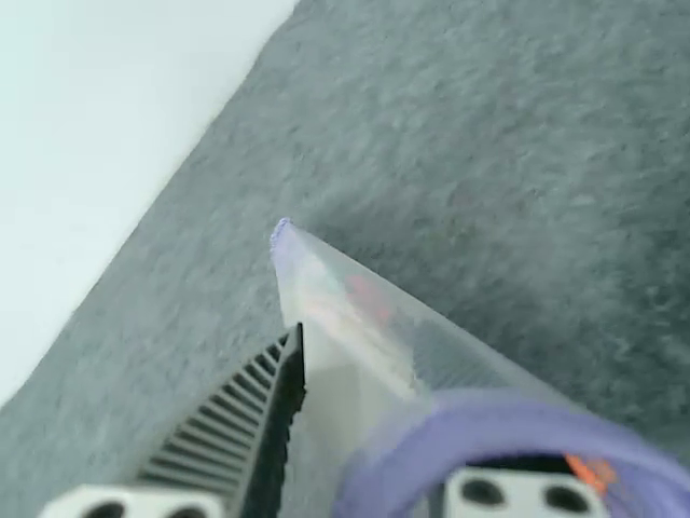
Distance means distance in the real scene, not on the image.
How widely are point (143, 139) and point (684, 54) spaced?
1.324 ft

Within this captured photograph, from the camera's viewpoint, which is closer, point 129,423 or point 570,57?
point 570,57

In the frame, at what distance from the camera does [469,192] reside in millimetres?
324

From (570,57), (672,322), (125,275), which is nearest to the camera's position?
(672,322)

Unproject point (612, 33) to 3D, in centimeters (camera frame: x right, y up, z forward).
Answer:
(18.0, 15.0, 32.6)

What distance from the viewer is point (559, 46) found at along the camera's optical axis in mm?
339

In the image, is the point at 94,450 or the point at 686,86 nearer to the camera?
the point at 686,86

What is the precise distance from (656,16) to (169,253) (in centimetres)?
39.8

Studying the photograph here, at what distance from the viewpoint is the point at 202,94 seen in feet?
1.461

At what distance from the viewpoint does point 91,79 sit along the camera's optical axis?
37.3 centimetres

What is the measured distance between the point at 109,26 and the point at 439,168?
269 millimetres

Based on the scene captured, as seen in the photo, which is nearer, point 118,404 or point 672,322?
point 672,322

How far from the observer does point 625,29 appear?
0.323 metres

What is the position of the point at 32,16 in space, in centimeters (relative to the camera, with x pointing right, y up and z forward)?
(-21.1, 16.5, 33.0)

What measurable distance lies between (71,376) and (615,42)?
481 millimetres

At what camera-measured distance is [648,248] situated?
267mm

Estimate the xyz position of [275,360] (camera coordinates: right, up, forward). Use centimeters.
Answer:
(-1.6, -2.4, 11.4)

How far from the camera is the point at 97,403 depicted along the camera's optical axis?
15.18 inches

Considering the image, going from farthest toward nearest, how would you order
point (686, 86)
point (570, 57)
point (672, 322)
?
point (570, 57), point (686, 86), point (672, 322)

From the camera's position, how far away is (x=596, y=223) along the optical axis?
11.15 inches

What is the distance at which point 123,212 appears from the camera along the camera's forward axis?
0.436m

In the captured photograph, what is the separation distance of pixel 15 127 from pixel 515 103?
0.354 m

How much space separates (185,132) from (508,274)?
315mm
